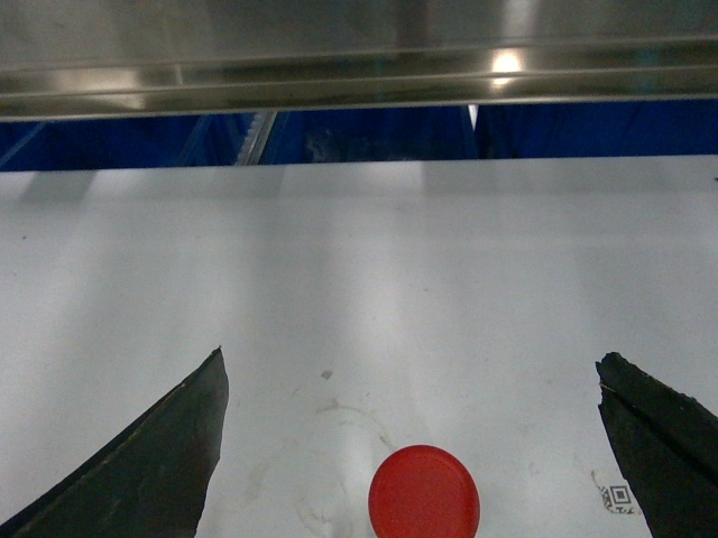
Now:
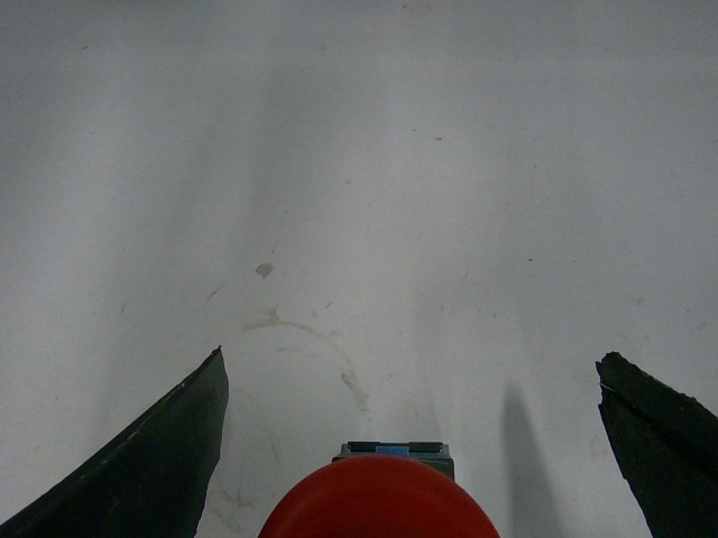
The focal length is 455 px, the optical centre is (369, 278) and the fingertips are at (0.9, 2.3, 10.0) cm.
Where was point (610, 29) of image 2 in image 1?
[522, 221]
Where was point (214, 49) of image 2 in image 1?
[282, 236]
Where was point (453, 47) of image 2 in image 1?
[429, 233]
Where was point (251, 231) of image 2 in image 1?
[316, 351]
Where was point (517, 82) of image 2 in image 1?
[469, 253]
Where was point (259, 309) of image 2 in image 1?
[325, 399]
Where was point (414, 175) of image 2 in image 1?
[414, 312]
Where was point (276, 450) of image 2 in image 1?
[343, 485]
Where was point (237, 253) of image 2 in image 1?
[308, 365]
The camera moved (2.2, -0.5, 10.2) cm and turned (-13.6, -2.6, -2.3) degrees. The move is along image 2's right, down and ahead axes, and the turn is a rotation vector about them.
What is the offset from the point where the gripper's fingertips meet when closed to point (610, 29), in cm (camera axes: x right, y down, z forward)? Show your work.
Match in image 1: (522, 221)
Lens distortion: small
Corrected for the turn = (522, 221) rotated by (13.6, 2.6, 2.3) degrees = (560, 111)
Shift in y = 111 − 29 = 82 px
Pixels from centre = 111 − 278 = -167 px
Depth = (focal length × move down − pixels from centre × move ahead) / shift = (455 × (-0.5) − (-167) × 10.2) / 82 = (-227.5 − (-1703.4)) / 82 = 1475.9 / 82 = 18.0 cm
Right of the camera ≈ 9.7 cm
Down from the camera ≈ -10.0 cm
Offset = (right, down, depth) − fingertips = (9.7, -10.0, 18.0) − (0.9, 2.3, 10.0) = (8.8, -12.3, 8.0) cm
Would the fingertips close on that exact spot? no
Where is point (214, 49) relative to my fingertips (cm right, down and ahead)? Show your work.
Match in image 1: (282, 236)
Lens distortion: small
Corrected for the turn = (282, 236) rotated by (13.6, 2.6, 2.3) degrees = (303, 120)
Shift in x = 303 − 214 = 89 px
Pixels from centre = 303 − 369 = -66 px
Depth = (focal length × move right − pixels from centre × move ahead) / shift = (455 × 2.2 − (-66) × 10.2) / 89 = (1001 − (-673.2)) / 89 = 1674.2 / 89 = 18.8 cm
Right of the camera = (x − centre x) × depth / focal length = (214 − 369) × 18.8 / 455 = -6.4 cm
Down from the camera = (y − centre y) × depth / focal length = (49 − 278) × 18.8 / 455 = -9.5 cm
Offset = (right, down, depth) − fingertips = (-6.4, -9.5, 18.8) − (0.9, 2.3, 10.0) = (-7.3, -11.8, 8.8) cm
Would the fingertips close on that exact spot? no
